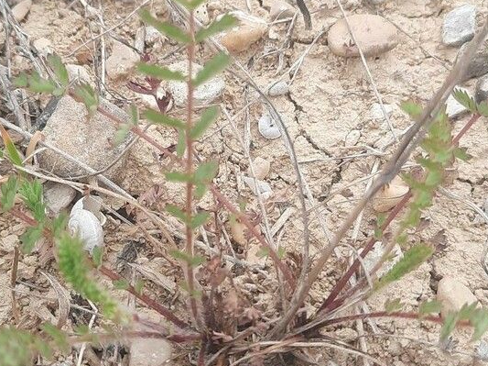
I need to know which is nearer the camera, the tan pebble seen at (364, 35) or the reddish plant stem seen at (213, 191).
the reddish plant stem
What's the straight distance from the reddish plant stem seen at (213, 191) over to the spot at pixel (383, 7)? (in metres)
0.14 meters
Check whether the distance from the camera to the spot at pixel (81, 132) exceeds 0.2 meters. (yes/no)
yes
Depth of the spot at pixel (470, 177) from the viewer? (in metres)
0.37 meters
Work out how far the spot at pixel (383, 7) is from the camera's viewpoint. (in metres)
0.42 meters
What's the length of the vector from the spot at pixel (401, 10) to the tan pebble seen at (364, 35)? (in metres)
0.03 meters
